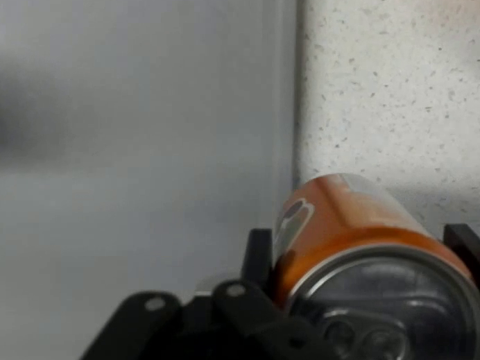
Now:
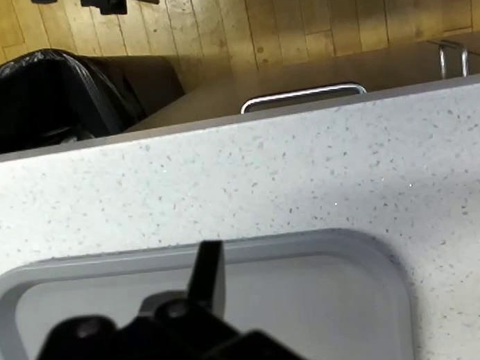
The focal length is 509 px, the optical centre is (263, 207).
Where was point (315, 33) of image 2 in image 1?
out of view
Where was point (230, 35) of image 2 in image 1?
out of view
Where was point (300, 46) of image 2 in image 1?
out of view
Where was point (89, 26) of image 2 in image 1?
out of view
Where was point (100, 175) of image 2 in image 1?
out of view
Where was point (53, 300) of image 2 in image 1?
out of view
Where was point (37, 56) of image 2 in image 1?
out of view
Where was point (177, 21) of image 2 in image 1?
out of view
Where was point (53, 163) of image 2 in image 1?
out of view
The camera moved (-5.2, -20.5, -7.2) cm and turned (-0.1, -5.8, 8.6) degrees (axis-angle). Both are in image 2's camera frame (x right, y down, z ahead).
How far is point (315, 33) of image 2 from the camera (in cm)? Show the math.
Match in image 1: out of view, so can't triangulate
Depth by eye ≈ 112.9 cm
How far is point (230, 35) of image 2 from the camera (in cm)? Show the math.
Match in image 1: out of view, so can't triangulate
Depth by eye ≈ 115.0 cm
